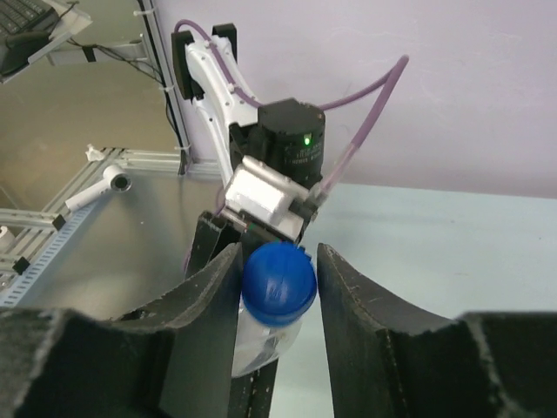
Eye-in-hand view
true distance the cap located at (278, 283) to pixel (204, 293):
4.6 centimeters.
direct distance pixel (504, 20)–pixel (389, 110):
25.2 centimeters.
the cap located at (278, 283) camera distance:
13.1 centimeters.
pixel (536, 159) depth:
78.5 centimeters.
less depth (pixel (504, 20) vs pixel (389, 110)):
Pixel (504, 20).
